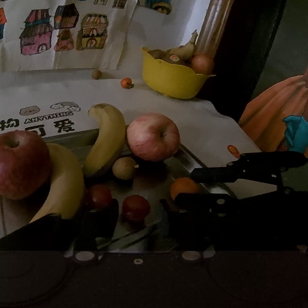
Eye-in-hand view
Between the pink apple at (153, 136) and the dark red apple at (15, 165), the one lying at greater depth is the pink apple.
Along the camera's viewing axis, the small brown round fruit at (124, 167) is 20.1 cm out.
From the viewpoint of this photo, the banana at (63, 184) is 15.5 cm away.
The true width of the small brown round fruit at (124, 167) is 2.4 cm.
The estimated width of the pink apple at (153, 136) is 6.8 cm.
